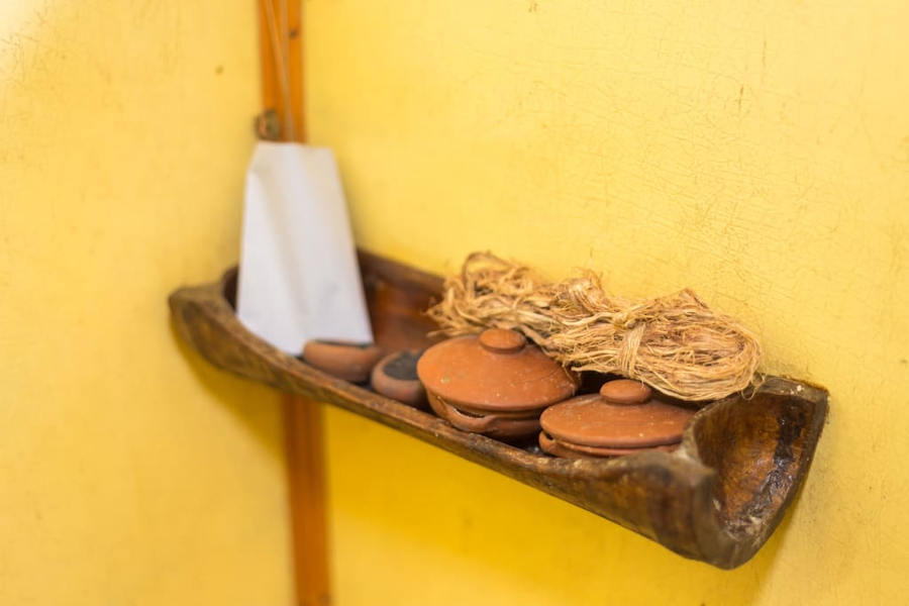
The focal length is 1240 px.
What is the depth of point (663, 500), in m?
0.798
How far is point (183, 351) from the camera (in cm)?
112.7
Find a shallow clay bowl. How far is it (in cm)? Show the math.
Pixel: (342, 359)
Opposite edges: (303, 352), (377, 362)
Size in pixels = √((377 − 303)² + (362 − 352)²) = 75 px
Real size ≈ 6.3 cm
Depth = focal length × real size / size in pixels = 1240 × 6.3 / 75 = 104.2 cm
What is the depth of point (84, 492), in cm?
106.8
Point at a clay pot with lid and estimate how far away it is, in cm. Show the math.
Pixel: (494, 383)
Opposite edges: (417, 373), (573, 393)
Size in pixels = √((573 − 417)² + (393 − 373)²) = 157 px
Real size ≈ 11.7 cm
Depth = focal length × real size / size in pixels = 1240 × 11.7 / 157 = 92.4 cm
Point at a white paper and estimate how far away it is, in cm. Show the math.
Pixel: (298, 251)
Opposite edges: (284, 144), (302, 348)
Size in pixels = √((302 − 284)² + (348 − 144)²) = 205 px
Real size ≈ 18.4 cm
Depth = focal length × real size / size in pixels = 1240 × 18.4 / 205 = 111.3 cm
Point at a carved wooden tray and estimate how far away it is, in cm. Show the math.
Pixel: (624, 490)
Opposite edges: (170, 303), (791, 500)
Size in pixels = √((791 − 170)² + (500 − 303)²) = 651 px
Real size ≈ 46.1 cm
Depth = focal length × real size / size in pixels = 1240 × 46.1 / 651 = 87.8 cm
